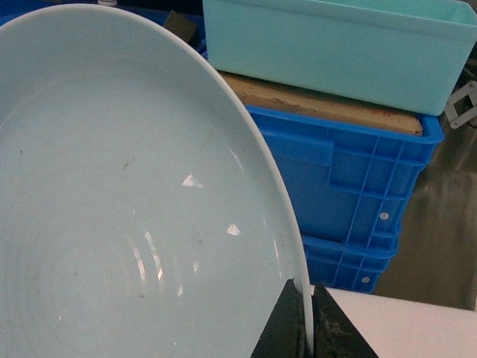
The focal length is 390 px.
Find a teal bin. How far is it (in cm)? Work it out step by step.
Position in the image: (373, 45)
Endpoints: (205, 17), (465, 61)
Size in the image = sqrt((465 - 205)**2 + (61 - 17)**2) = 264 px
Real size ~ 30.2 cm
Depth = focal length * real size / size in the image = 390 * 30.2 / 264 = 44.6 cm
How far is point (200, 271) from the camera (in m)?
0.116
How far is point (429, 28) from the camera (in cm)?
40.0
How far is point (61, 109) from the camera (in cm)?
13.3
